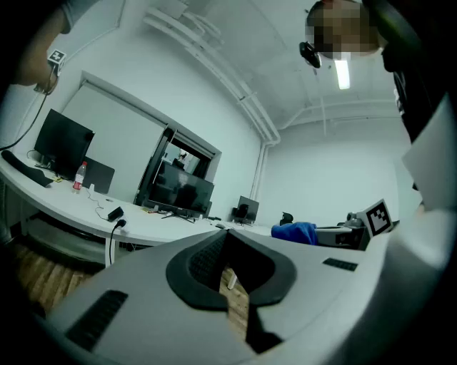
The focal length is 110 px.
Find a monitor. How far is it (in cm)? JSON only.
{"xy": [178, 189], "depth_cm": 95.2}
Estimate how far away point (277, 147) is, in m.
2.541
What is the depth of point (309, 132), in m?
2.106
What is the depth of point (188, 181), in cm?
101.0
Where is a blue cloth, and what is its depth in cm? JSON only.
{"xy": [300, 232], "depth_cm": 18.6}
